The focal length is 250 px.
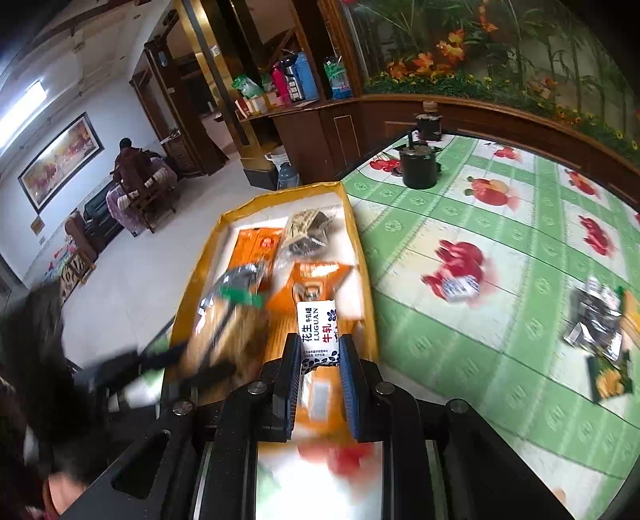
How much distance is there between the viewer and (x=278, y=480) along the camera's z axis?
0.467 feet

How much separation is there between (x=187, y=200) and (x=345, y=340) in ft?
10.96

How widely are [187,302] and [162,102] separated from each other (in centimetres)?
477.8

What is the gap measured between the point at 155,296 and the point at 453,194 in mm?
2077

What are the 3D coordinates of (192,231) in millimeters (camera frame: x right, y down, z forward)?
(-1206, -433, 2167)

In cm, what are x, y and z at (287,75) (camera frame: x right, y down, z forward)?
(-19.4, -138.1, 126.8)

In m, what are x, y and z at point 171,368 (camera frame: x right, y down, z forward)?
(-0.112, 0.072, 0.158)

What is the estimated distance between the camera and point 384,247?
0.28 metres

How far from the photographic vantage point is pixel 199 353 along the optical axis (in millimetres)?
159

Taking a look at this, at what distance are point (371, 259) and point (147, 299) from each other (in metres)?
2.08

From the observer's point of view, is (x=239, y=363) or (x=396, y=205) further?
(x=396, y=205)

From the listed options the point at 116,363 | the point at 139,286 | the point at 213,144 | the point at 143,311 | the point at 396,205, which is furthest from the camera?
the point at 213,144

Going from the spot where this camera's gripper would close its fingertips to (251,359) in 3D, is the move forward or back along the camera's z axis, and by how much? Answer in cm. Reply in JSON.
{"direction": "forward", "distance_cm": 4.5}

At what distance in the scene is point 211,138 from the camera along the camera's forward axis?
3.09 metres

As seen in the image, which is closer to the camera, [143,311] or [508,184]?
[508,184]

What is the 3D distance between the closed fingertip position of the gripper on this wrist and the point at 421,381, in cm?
10.4

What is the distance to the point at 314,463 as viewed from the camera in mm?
149

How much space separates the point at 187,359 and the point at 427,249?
0.26 meters

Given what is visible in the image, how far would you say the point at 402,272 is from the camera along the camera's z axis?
9.68 inches

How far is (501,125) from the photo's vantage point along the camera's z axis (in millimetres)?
699

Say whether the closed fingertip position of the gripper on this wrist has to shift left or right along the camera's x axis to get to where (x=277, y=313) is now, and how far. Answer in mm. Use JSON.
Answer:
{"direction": "left", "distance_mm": 35}

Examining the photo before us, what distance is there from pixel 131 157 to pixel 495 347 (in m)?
3.21

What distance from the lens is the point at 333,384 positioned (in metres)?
0.16

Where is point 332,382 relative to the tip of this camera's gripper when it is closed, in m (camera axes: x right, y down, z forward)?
(0.011, 0.039, 0.035)

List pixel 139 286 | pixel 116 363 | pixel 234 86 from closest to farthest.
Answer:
1. pixel 116 363
2. pixel 234 86
3. pixel 139 286

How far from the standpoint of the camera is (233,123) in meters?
1.76

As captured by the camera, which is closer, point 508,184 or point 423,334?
point 423,334
